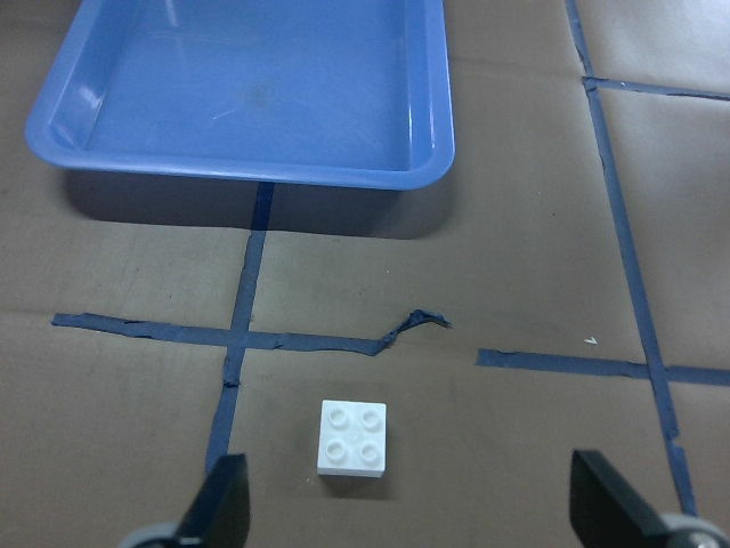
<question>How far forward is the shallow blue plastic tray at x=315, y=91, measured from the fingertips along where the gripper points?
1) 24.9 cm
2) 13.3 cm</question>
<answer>1</answer>
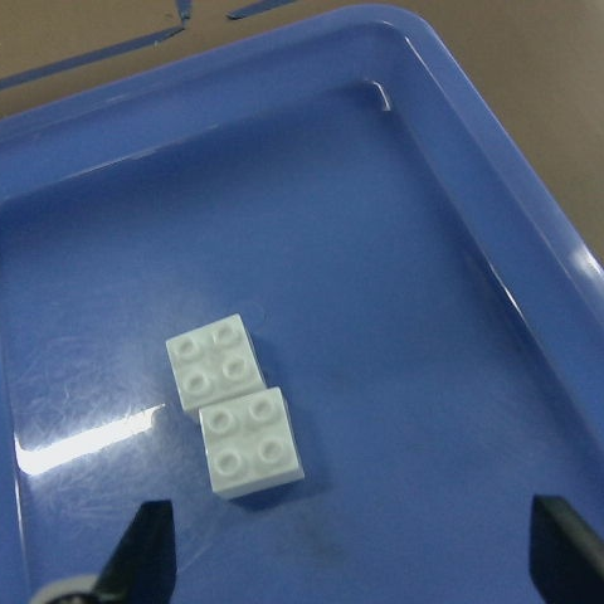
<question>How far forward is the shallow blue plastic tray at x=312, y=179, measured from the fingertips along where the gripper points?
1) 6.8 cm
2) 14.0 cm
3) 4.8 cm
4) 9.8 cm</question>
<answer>2</answer>
